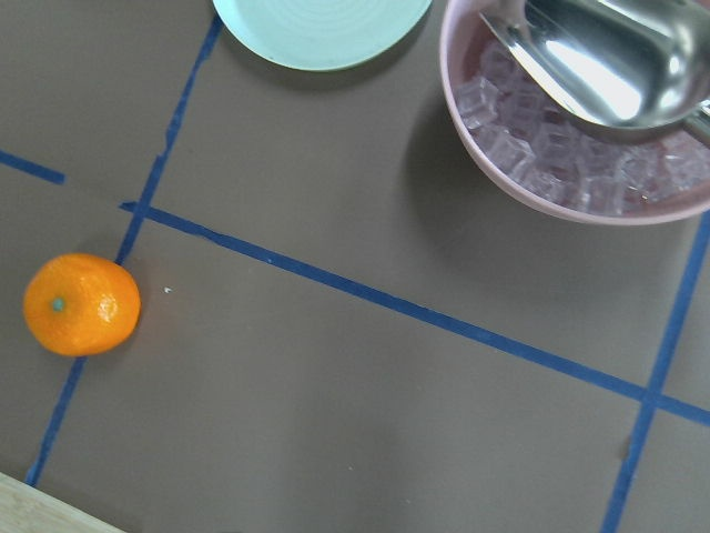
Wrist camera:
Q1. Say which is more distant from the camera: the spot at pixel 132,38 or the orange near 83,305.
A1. The spot at pixel 132,38

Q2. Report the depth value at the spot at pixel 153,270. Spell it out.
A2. Four hundred four millimetres

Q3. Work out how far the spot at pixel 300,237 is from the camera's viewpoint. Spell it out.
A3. Three hundred ninety-five millimetres

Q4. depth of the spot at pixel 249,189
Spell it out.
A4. Four hundred three millimetres

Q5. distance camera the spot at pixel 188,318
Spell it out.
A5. Three hundred ninety-seven millimetres

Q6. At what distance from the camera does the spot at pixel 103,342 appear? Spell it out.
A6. Three hundred seventy-two millimetres

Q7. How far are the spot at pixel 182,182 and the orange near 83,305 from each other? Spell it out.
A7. One hundred nineteen millimetres

